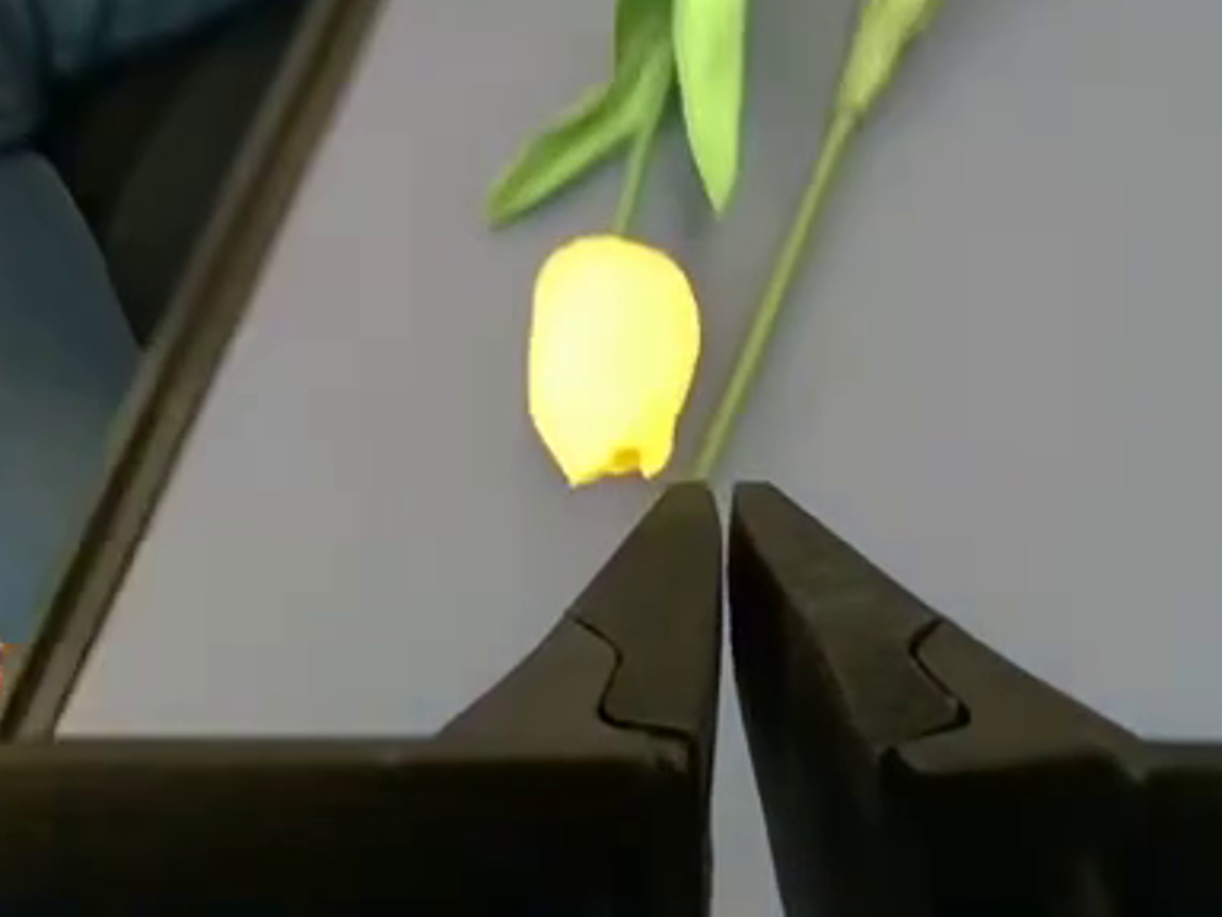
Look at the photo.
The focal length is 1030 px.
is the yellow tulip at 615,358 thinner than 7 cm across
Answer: Yes.
